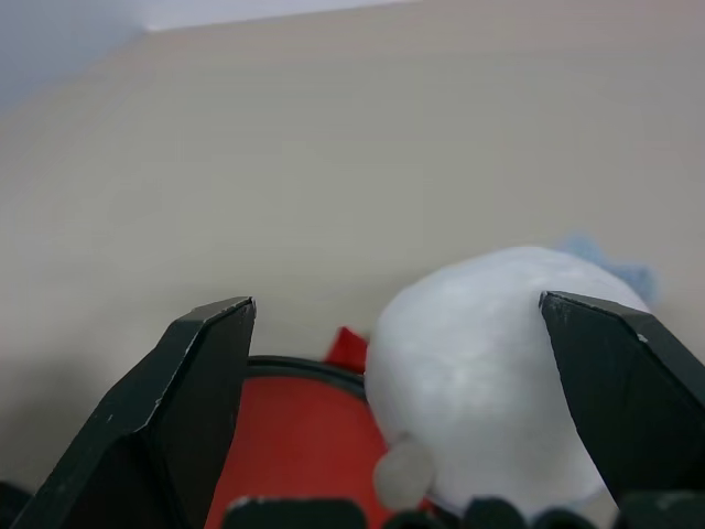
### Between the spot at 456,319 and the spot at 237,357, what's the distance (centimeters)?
5.4

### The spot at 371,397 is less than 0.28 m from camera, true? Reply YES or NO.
YES

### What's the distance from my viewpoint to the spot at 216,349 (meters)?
0.078

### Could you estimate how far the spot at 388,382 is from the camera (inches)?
4.3

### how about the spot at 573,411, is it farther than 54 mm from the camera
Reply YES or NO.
YES

